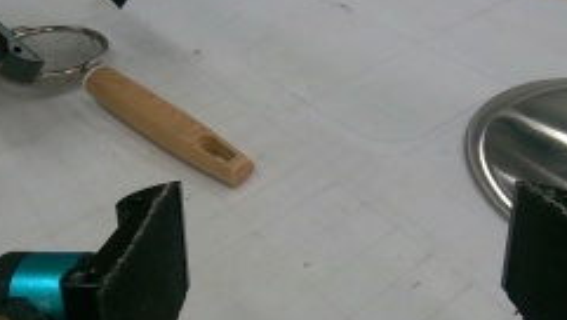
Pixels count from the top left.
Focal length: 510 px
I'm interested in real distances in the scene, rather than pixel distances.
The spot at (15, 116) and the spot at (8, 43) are 8 cm apart.
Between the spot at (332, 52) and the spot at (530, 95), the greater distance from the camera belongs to the spot at (332, 52).
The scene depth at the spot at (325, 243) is 22 cm.
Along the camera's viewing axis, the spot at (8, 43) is 24 cm out.
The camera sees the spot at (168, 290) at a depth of 10 cm.
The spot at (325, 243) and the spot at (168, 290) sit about 13 cm from each other.
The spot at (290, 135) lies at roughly 28 cm from the camera.
